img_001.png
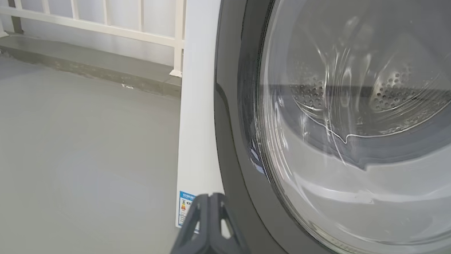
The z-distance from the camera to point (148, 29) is 1.29 m.
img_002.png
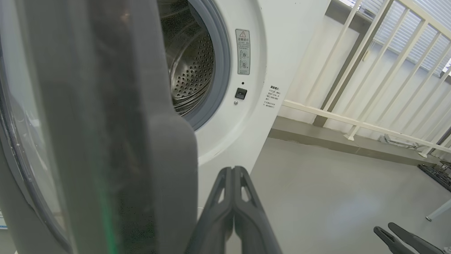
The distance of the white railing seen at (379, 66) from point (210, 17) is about 1.46 m.
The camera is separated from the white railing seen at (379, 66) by 1.38 m.
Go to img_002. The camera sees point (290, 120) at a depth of 1.60 m.
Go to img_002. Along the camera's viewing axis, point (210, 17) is 0.37 m out.
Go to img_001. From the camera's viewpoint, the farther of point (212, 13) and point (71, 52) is point (71, 52).
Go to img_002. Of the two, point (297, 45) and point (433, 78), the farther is point (433, 78).
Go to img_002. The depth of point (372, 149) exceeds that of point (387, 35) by 0.38 m.
